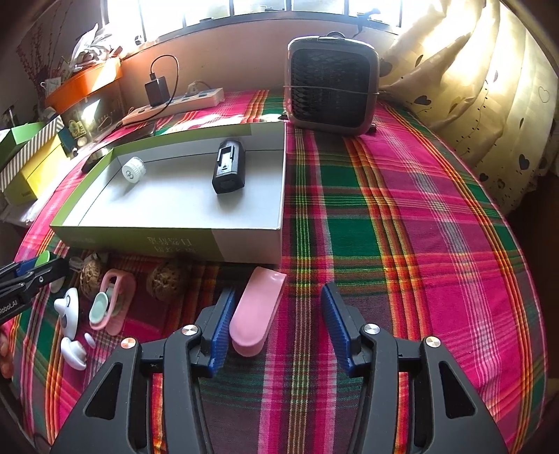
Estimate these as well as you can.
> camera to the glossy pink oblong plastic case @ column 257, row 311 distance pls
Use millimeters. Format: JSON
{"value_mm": 100}
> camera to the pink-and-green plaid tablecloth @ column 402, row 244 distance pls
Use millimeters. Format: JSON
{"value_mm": 147}
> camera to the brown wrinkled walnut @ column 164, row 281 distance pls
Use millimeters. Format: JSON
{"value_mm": 110}
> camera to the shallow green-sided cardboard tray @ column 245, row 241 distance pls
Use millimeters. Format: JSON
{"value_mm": 119}
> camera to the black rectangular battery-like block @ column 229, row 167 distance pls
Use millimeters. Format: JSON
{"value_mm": 177}
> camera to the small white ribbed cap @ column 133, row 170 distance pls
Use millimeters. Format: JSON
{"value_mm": 194}
